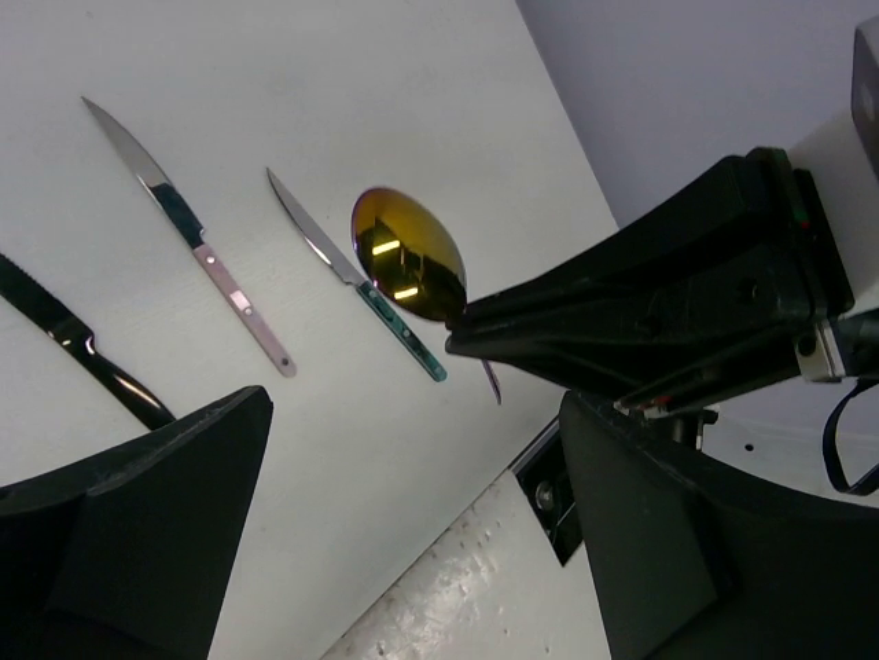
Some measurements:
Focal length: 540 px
- If the black knife at pixel <69, 344> were shoved to the right across the picture, would it head toward the edge or the middle?
A: the edge B: the middle
- B: the middle
- Suppose the black knife at pixel <69, 344> was the goal and the gripper had been traveling to the left as the camera sees it. Has it overshot or stopped short?
A: overshot B: stopped short
- B: stopped short
